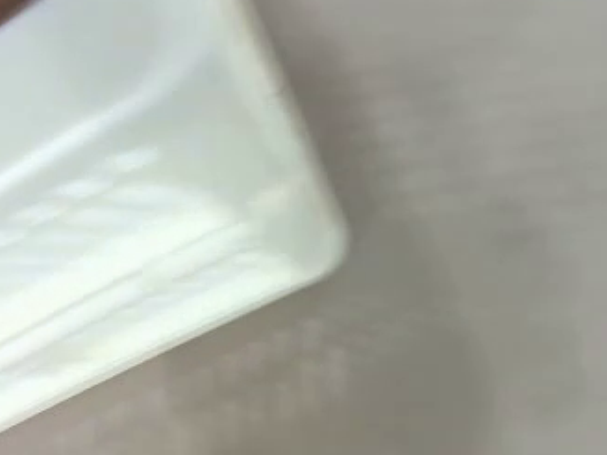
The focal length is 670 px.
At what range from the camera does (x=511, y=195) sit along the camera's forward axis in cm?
25.2

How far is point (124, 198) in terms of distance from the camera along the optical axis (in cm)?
13.8

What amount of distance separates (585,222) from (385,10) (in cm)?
12.4

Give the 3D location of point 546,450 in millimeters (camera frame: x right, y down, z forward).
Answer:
(90, 81, 227)

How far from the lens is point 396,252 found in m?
0.257

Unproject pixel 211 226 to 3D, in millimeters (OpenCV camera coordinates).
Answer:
(-23, 0, 168)

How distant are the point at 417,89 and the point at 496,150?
4.2 cm

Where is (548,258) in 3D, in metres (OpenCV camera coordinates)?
(0.093, 0.010, 0.244)

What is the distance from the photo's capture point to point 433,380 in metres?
0.242

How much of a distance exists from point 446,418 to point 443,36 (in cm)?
15.8

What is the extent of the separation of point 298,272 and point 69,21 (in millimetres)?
174

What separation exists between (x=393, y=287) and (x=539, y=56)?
0.115 meters

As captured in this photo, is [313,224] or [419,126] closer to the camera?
[313,224]

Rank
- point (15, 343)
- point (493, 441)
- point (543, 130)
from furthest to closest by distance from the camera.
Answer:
point (543, 130) → point (493, 441) → point (15, 343)

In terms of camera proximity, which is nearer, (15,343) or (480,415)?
(15,343)

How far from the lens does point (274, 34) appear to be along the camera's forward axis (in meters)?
0.293

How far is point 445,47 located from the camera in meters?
0.273

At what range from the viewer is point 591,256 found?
0.240 meters

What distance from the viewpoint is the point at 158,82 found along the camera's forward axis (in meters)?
0.096

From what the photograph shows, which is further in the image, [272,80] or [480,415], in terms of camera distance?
[272,80]

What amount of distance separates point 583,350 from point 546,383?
1.9 cm

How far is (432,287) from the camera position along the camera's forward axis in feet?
0.822

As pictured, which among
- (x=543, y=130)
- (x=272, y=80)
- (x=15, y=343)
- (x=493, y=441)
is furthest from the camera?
(x=272, y=80)
